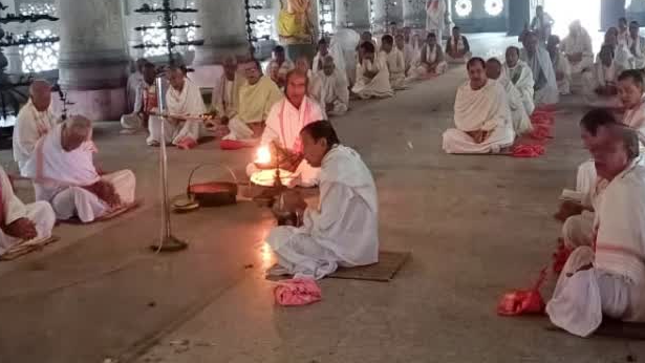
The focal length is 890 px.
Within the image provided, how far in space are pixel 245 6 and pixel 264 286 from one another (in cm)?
1109

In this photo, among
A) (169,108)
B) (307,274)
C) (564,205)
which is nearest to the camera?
(307,274)

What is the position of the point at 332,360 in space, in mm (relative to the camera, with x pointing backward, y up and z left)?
(-4277, -839, -50)

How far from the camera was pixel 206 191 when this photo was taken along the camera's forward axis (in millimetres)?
7413

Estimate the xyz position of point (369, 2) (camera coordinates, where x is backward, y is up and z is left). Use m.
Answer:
(-23.84, 4.83, -1.27)

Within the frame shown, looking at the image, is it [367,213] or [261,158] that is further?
[261,158]

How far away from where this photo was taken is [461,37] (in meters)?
23.5

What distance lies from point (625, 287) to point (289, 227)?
7.18 feet

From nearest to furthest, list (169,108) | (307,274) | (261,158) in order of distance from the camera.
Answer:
(307,274) < (261,158) < (169,108)

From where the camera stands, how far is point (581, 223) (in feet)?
17.6

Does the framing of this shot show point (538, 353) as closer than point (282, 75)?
Yes

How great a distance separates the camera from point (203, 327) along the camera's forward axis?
4.76 meters

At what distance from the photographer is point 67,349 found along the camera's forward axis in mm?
4534

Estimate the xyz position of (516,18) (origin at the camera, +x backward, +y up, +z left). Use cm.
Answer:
(-3085, 570, -678)

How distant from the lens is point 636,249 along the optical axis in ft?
14.5

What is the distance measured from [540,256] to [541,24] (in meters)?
14.7

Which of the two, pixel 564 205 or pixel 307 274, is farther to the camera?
pixel 564 205

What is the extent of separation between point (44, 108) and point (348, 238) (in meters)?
4.09

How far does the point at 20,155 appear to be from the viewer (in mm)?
8650

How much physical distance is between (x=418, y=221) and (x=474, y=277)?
57.5 inches

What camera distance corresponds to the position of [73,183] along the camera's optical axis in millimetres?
7173

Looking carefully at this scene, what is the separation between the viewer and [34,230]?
636 centimetres

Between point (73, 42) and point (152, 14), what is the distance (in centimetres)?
898
